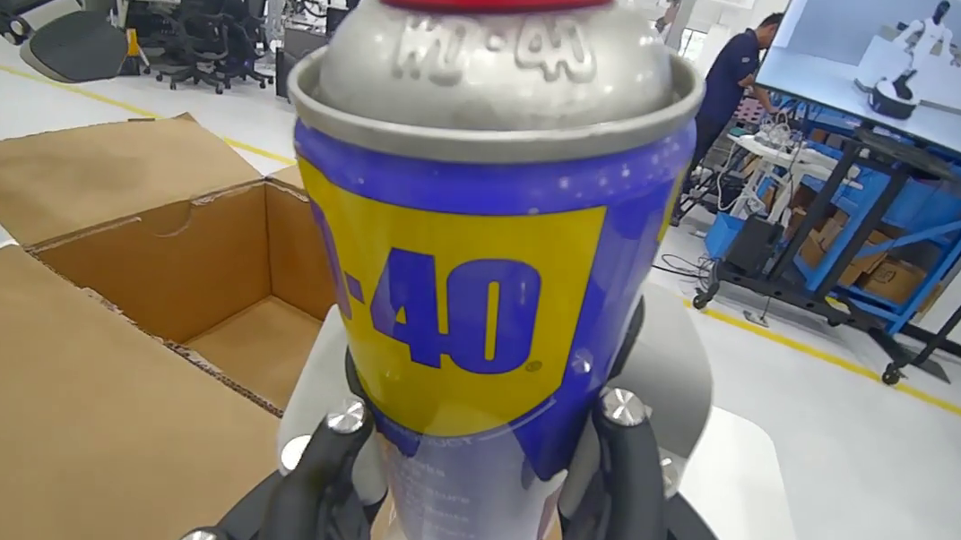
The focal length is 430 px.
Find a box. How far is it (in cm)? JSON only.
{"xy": [70, 445], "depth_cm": 18.2}
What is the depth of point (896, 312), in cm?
244.6
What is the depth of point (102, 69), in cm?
25.5
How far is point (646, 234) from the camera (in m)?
0.066
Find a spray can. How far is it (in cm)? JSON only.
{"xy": [496, 127], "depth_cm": 5.4}
